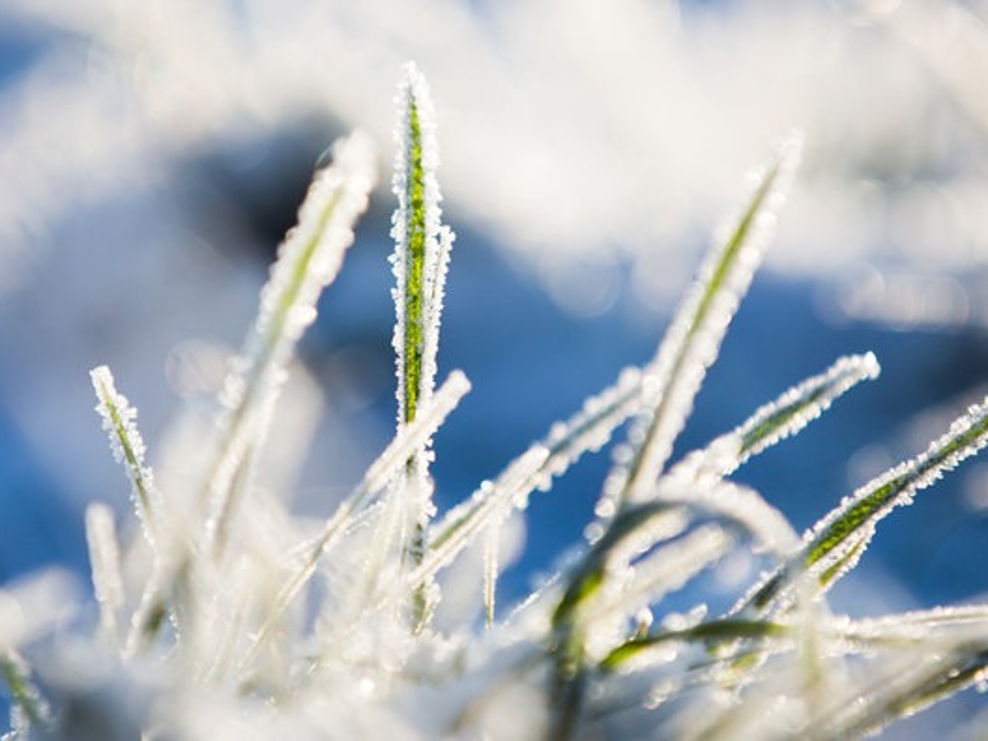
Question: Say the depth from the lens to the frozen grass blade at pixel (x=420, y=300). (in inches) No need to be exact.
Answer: 5 inches

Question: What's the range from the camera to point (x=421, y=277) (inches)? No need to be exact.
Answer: 5 inches

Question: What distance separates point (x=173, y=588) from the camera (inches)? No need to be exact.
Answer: 5 inches

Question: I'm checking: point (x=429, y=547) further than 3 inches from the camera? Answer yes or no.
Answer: yes

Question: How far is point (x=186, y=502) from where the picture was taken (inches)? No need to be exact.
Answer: 5 inches

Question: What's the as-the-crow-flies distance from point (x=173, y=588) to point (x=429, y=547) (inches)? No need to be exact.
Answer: 1 inch

